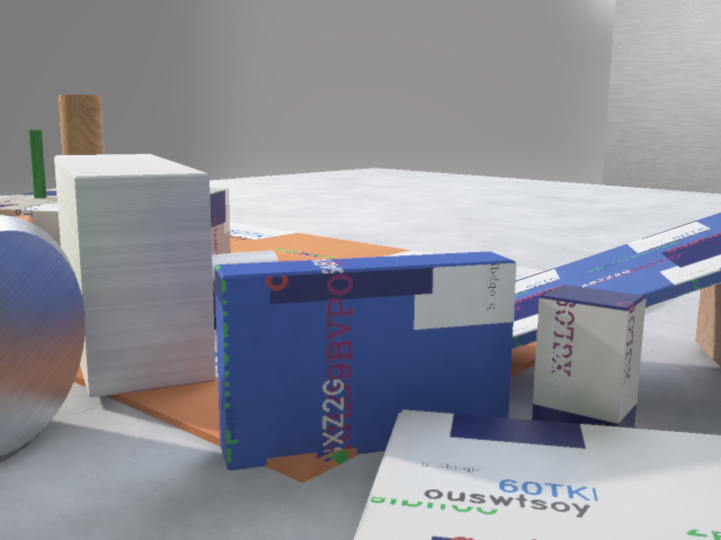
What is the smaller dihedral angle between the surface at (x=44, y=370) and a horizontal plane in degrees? 90
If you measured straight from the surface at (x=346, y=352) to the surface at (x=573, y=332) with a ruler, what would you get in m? 0.067
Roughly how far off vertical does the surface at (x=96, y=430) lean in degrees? 90
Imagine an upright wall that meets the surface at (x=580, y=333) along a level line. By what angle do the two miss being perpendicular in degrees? 90
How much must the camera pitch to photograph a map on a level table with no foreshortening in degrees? 78
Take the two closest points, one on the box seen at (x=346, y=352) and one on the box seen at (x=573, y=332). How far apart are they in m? 0.011
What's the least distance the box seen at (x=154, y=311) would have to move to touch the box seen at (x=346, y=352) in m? 0.051
